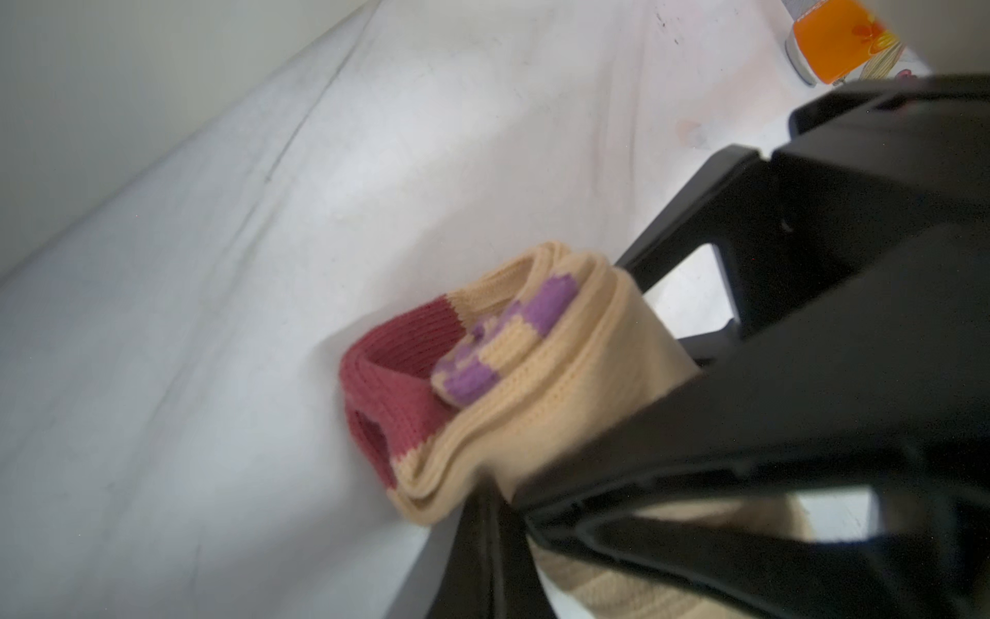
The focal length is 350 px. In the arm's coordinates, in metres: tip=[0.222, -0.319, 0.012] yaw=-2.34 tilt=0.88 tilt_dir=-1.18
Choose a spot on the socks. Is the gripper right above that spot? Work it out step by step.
Socks: at (509, 386)
Where the gripper would land: (488, 502)
Gap right in the picture ≈ -0.011 m (measured parallel to the ground, though from here the point appears right of the landing spot)
Gap up in the picture ≈ 0.026 m
Picture right, in the arm's axes = (cos(yaw), sin(yaw)) = (cos(-2.34), sin(-2.34)) = (-0.696, -0.718)
Picture up, in the arm's axes = (-sin(yaw), cos(yaw)) = (0.718, -0.696)
Move = gap right * picture right + gap up * picture up = -0.011 * (-0.696, -0.718) + 0.026 * (0.718, -0.696) = (0.026, -0.010) m
New position = tip + move = (0.222, -0.319) + (0.026, -0.010) = (0.248, -0.329) m
Distance to move = sqrt(0.026^2 + (-0.010)^2) = 0.028 m
Lined up (within 0.02 m)? 0.028 >= 0.02, so no
